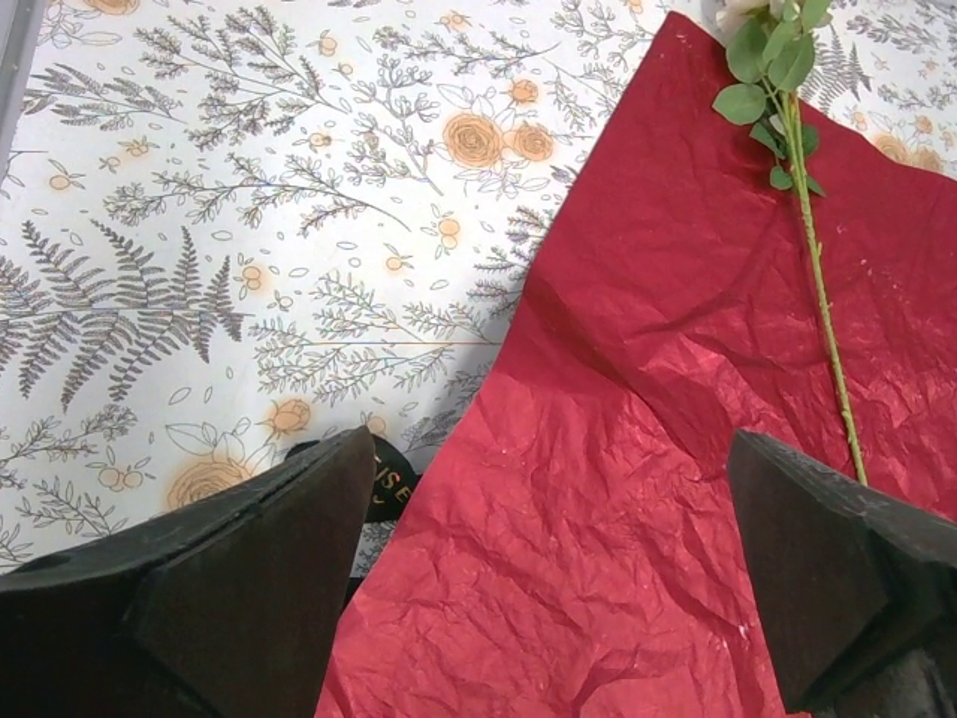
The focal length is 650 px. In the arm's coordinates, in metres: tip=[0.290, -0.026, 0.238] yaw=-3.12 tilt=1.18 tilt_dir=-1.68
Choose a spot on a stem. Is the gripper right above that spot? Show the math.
Stem: pixel (791, 118)
Where the gripper would land: (437, 507)
Gap right in the image: about 0.246 m
Gap up in the image: about 0.293 m
Image right, in the arm's axes = (cos(yaw), sin(yaw)) = (cos(-3.12), sin(-3.12)) = (-1.000, -0.022)
Image up, in the arm's axes = (-sin(yaw), cos(yaw)) = (0.022, -1.000)
Move = gap right * image right + gap up * image up = 0.246 * (-1.000, -0.022) + 0.293 * (0.022, -1.000) = (-0.240, -0.298) m
New position = tip + move = (0.290, -0.026) + (-0.240, -0.298) = (0.050, -0.324) m
Length of the move = sqrt((-0.240)^2 + (-0.298)^2) = 0.383 m
Lined up (within 0.02 m)? 0.383 >= 0.02, so no
